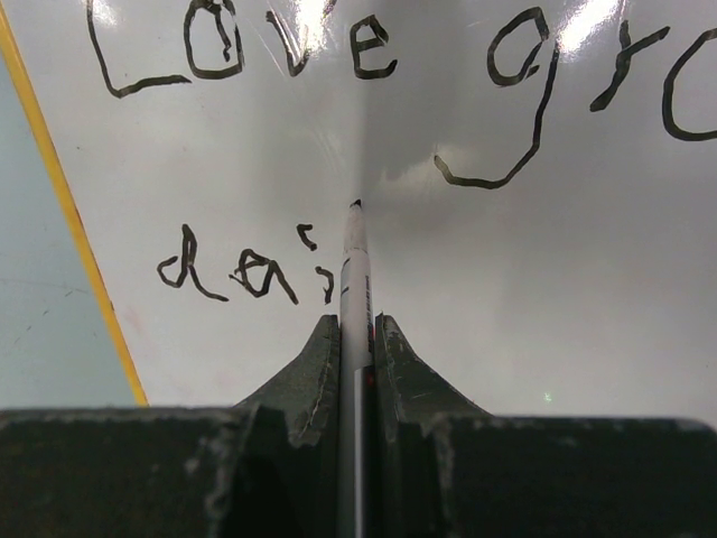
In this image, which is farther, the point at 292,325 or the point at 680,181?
the point at 292,325

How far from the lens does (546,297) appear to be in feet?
0.682

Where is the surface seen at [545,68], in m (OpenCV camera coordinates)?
(0.060, -0.065, 0.155)

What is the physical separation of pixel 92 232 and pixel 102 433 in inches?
7.83

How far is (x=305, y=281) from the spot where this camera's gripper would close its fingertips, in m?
0.070

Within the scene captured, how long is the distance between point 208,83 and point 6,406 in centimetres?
28.6

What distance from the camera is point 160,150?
0.182m

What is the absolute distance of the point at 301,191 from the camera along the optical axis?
0.187 meters

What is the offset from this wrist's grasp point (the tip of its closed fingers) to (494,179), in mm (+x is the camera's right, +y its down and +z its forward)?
(50, -51, 29)

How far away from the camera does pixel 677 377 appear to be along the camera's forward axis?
0.756ft

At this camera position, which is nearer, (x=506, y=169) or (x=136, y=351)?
(x=506, y=169)

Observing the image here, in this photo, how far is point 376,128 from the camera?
0.171m

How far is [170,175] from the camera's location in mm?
188

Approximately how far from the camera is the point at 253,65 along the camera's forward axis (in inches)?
6.39

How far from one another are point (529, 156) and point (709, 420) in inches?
7.33

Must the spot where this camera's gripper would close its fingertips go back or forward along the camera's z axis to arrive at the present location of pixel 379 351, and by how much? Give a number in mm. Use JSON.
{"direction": "back", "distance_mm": 36}

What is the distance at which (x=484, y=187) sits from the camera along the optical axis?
180 mm

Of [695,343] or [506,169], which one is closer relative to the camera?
[506,169]

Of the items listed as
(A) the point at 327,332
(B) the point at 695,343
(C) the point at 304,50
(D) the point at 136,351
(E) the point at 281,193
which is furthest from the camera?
(D) the point at 136,351

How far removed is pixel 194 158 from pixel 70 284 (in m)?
0.214

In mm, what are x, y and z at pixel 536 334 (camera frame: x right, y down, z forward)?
(82, 30, 220)

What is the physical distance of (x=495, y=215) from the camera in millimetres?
186

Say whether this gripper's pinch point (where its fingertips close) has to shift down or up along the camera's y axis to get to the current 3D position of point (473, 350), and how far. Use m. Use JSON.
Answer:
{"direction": "down", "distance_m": 0.021}

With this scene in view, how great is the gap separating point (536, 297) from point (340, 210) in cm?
9.3

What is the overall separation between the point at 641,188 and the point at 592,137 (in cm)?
3.0

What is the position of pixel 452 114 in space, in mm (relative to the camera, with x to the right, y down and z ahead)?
(32, -53, 166)

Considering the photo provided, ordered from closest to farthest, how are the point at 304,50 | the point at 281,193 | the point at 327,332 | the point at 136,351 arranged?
the point at 327,332
the point at 304,50
the point at 281,193
the point at 136,351
